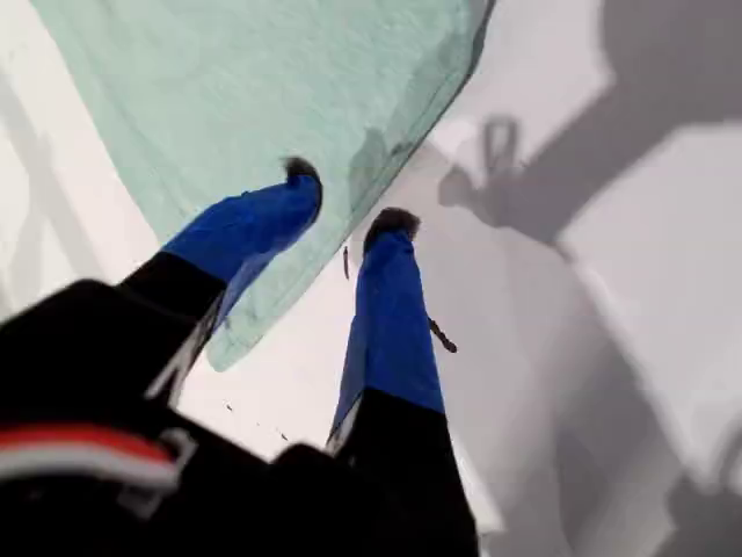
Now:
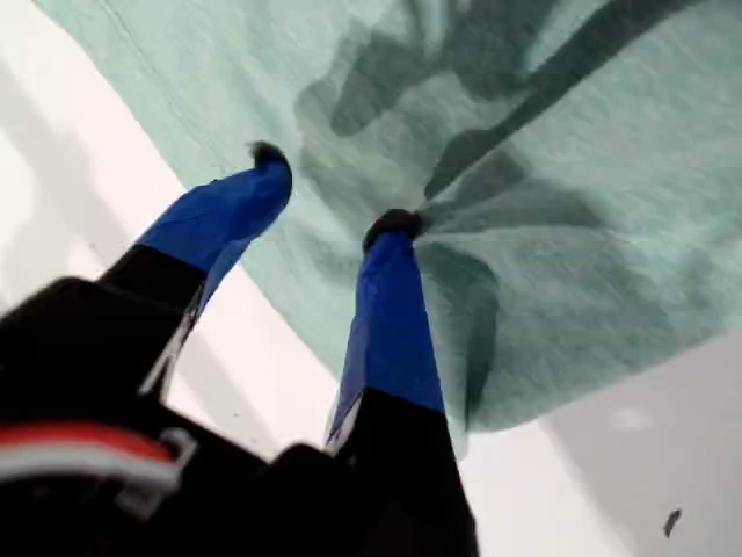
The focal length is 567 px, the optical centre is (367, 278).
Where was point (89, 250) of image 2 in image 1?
[62, 255]
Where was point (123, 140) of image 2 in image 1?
[82, 146]
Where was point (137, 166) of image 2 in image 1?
[88, 164]
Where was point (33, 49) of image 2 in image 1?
[40, 99]
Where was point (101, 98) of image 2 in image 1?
[71, 118]
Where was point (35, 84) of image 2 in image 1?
[40, 125]
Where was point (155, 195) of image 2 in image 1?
[98, 183]
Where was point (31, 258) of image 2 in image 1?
[30, 281]
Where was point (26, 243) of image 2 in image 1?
[27, 268]
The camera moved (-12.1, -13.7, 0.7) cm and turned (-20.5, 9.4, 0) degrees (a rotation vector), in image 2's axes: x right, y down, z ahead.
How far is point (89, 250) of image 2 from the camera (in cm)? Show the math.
Match in image 1: (62, 255)
Lens distortion: small
With the camera's turn undone = (62, 255) rotated by (20.5, -9.4, 0) degrees = (-108, 22)
Parallax in y = 22 - 250 = -228 px
Pixels from centre = 22 - 278 = -256 px
Depth = (focal length × move down - pixels from centre × move ahead) / parallax = (567 × (-13.7) - (-256) × 0.7) / (-228) = (-7767.9 - (-179.2)) / (-228) = -7588.7 / (-228) = 33.3 cm
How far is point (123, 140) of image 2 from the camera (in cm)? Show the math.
Match in image 1: (82, 146)
Lens distortion: small
With the camera's turn undone = (82, 146) rotated by (20.5, -9.4, 0) degrees = (-116, -133)
Parallax in y = -133 - 140 = -273 px
Pixels from centre = -133 - 278 = -411 px
Depth = (focal length × move down - pixels from centre × move ahead) / parallax = (567 × (-13.7) - (-411) × 0.7) / (-273) = (-7767.9 - (-287.7)) / (-273) = -7480.2 / (-273) = 27.4 cm
